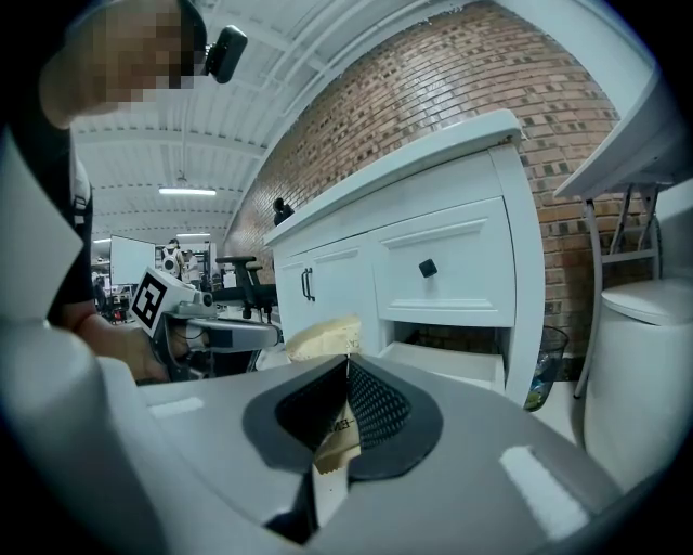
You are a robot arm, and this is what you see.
Give a pixel on a tan paper packet, and its distance along the optical axis in cm. Answer: (322, 339), 12 centimeters
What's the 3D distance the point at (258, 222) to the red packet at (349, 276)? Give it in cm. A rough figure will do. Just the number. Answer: not in frame
In this picture, how far from the camera is the point at (302, 233)? Give it in cm. A rough figure will do. Just the number. Answer: 61
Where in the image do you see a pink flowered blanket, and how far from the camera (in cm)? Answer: no pink flowered blanket visible
Find the distance between the point at (312, 210) and the camera. Give it in cm. A rough figure will do. Just the number. Answer: 49
